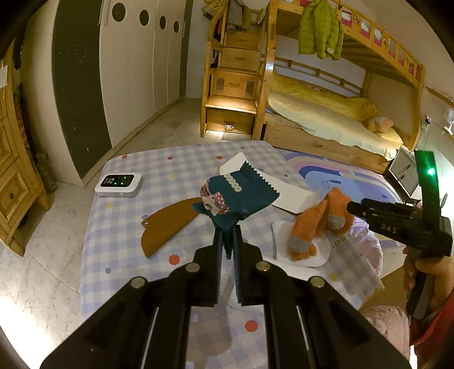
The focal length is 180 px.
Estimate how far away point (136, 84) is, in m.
1.13
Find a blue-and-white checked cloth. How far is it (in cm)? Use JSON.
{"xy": [174, 173], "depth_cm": 34.6}
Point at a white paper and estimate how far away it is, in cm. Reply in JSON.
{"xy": [294, 199], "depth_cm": 32.2}
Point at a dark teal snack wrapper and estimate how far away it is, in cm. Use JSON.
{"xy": [230, 197], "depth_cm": 11.6}
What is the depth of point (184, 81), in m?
2.21
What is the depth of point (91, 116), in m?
0.77
